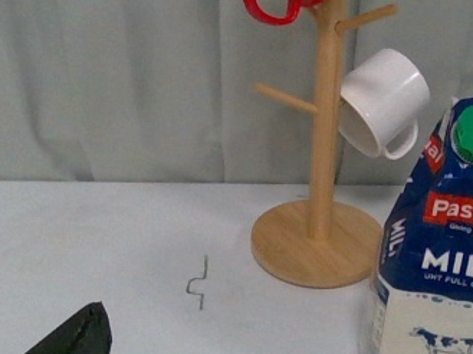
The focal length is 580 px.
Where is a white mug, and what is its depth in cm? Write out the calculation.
Position in the image: (384, 94)
Edges: (366, 155), (398, 52)
Apparent span = √((398 − 366)² + (155 − 52)²) = 108 px
Real span ≈ 9.1 cm
Distance = focal length × real span ÷ apparent span = 580 × 9.1 ÷ 108 = 48.9 cm
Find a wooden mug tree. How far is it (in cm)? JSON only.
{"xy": [314, 243], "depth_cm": 52.6}
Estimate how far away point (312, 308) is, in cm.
47.3
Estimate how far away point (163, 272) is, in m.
0.51
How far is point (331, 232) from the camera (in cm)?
54.1
